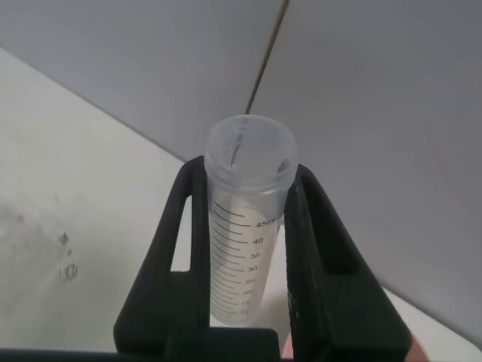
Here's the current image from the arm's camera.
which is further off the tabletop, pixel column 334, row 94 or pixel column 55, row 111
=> pixel column 334, row 94
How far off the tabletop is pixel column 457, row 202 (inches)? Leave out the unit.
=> 6.7
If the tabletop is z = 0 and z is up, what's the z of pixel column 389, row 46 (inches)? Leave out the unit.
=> 10.2
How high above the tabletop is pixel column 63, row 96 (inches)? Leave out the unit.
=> 0.0
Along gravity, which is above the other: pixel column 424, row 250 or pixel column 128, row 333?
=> pixel column 128, row 333
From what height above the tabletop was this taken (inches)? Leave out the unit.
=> 14.8
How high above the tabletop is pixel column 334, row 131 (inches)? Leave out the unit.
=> 6.9
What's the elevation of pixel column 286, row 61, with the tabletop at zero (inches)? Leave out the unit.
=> 8.4
